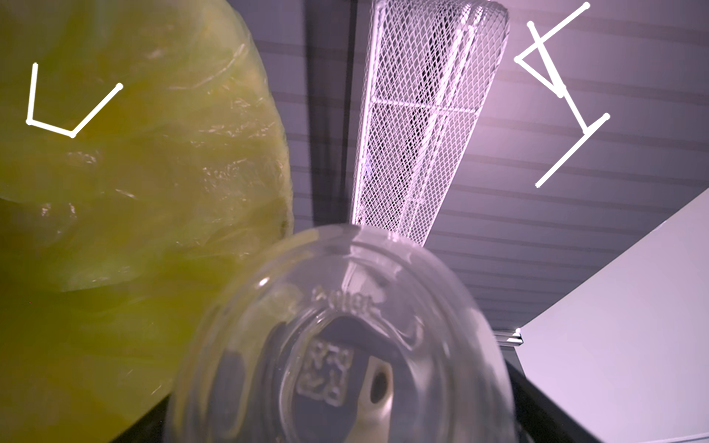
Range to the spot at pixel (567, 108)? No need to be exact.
34 centimeters
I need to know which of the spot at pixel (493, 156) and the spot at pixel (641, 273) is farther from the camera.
the spot at pixel (641, 273)
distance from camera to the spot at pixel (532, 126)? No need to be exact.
36 centimeters
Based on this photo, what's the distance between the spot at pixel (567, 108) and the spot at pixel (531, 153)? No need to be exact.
7 centimeters
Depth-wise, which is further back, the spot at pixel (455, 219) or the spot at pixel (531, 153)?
the spot at pixel (455, 219)
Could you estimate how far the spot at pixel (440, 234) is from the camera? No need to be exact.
52 centimeters
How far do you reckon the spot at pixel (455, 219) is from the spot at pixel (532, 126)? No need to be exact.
19 centimeters
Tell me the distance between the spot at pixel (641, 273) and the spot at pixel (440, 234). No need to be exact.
41 centimeters
